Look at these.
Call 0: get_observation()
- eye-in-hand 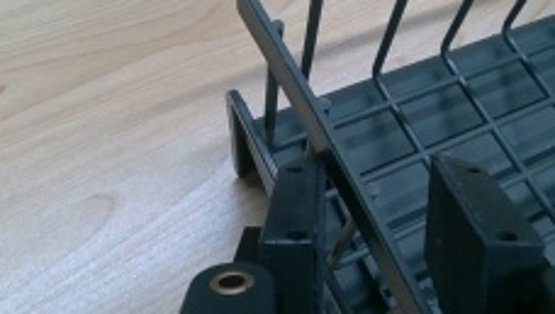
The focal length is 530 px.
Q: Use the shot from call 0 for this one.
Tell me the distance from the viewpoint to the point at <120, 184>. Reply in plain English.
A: Its depth is about 0.201m.
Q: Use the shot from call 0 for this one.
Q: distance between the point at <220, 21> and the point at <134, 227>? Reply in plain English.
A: Roughly 0.100m.
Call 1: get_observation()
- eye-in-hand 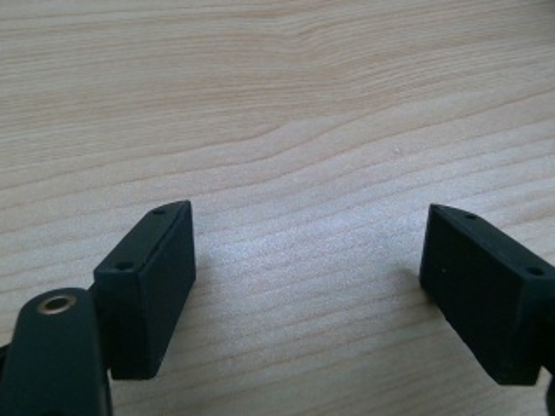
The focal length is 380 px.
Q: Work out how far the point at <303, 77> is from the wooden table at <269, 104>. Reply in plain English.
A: Close to 0.020m.
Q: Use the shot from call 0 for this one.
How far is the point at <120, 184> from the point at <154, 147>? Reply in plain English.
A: Around 0.019m.
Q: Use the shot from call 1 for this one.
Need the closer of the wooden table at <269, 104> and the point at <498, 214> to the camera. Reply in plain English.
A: The closer one is the point at <498, 214>.
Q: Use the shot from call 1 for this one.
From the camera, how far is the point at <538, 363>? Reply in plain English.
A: Maybe 0.068m.
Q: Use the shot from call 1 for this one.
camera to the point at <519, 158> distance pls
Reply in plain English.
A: Around 0.136m.
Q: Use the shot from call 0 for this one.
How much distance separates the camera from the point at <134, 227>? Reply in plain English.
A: About 0.194m.
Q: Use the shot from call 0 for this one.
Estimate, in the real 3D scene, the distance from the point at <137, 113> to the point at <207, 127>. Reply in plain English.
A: Looks like 0.028m.
